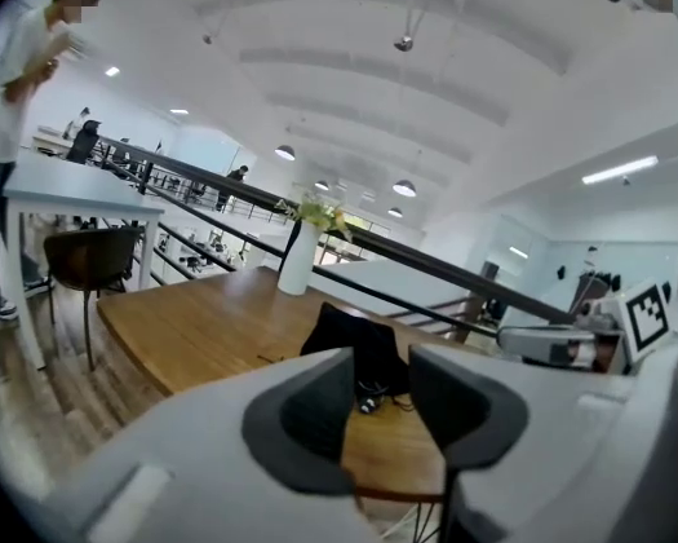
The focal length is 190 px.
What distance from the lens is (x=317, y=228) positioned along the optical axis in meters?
0.657

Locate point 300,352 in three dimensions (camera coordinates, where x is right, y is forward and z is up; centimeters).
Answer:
(-9.0, 43.5, -18.3)

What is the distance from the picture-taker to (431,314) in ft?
2.563

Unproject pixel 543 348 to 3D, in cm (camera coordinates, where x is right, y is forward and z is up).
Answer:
(19.4, 12.4, -8.3)

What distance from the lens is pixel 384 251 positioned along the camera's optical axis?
837 millimetres

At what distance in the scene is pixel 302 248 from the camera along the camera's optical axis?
2.195 ft

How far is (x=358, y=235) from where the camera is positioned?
836 mm

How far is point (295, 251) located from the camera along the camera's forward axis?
0.675 m

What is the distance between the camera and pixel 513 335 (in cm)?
15.0

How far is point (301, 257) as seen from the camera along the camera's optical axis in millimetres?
674
